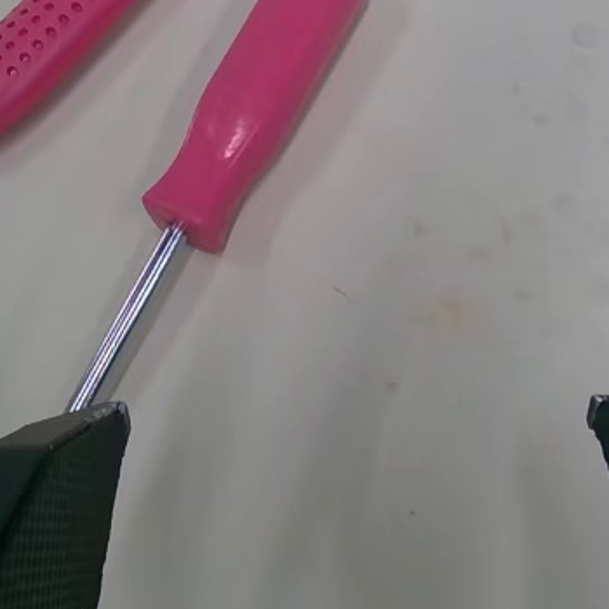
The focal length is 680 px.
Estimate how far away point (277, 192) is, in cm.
16.3
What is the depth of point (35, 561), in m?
0.067
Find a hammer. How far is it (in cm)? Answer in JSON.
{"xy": [30, 51], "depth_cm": 16.6}
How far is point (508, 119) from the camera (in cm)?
16.9
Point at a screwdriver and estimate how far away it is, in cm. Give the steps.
Location: (254, 93)
Edge pixels: (180, 155), (246, 193)
Size in pixels = √((246 - 180)² + (193 - 155)²) = 76 px
True size ≈ 1.7 cm
Depth = focal length · true size / size in pixels = 680 · 1.7 / 76 = 15.2 cm
